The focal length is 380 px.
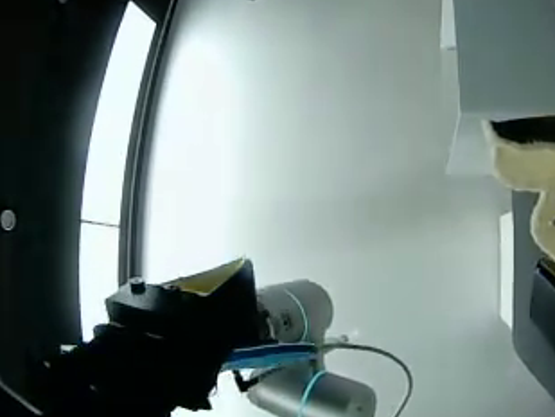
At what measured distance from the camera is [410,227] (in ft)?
5.162

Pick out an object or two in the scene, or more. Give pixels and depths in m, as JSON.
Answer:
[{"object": "white box", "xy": [512, 40], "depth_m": 0.338}]

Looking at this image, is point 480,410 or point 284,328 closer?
point 284,328

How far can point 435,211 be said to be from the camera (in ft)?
5.044

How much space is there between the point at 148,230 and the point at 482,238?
173.2cm

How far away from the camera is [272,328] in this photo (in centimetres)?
45.2

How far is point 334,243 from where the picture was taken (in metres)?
1.694

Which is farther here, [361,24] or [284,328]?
[361,24]

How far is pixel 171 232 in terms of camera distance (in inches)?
79.98

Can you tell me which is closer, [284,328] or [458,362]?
[284,328]

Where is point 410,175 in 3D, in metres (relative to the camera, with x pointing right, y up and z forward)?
(0.580, 0.142, 1.586)

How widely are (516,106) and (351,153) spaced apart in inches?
53.93

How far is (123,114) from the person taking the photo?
1.945m

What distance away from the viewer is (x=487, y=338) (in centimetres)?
142.7

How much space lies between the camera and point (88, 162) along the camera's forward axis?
174.6 centimetres

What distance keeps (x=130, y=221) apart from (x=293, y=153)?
1036mm

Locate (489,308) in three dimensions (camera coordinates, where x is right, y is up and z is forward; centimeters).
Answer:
(87.5, -47.4, 143.0)

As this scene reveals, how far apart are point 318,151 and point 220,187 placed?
55.0 cm
